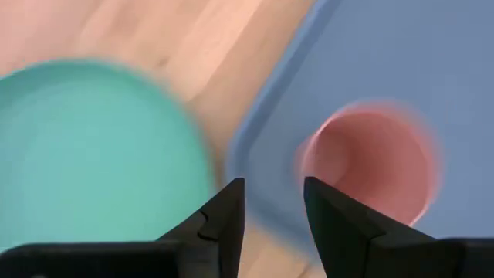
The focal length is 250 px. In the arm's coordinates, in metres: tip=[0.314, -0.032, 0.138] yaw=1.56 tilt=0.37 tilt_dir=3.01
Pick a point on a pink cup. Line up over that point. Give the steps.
Pink cup: pixel (367, 153)
Where the gripper would land: (253, 163)
Offset right in the picture ≈ 0.098 m
Offset up in the picture ≈ 0.011 m
Picture right, in the arm's axes = (cos(yaw), sin(yaw)) = (cos(1.56), sin(1.56)) = (0.011, 1.000)
Picture up, in the arm's axes = (-sin(yaw), cos(yaw)) = (-1.000, 0.011)
Move = offset right × picture right + offset up × picture up = 0.098 × (0.011, 1.000) + 0.011 × (-1.000, 0.011) = (-0.010, 0.098) m
New position = tip + move = (0.314, -0.032) + (-0.010, 0.098) = (0.304, 0.066) m
Length of the move = √((-0.010)² + 0.098²) = 0.099 m
Lined up before the move (within 0.02 m)? 0.099 ≥ 0.02, so no
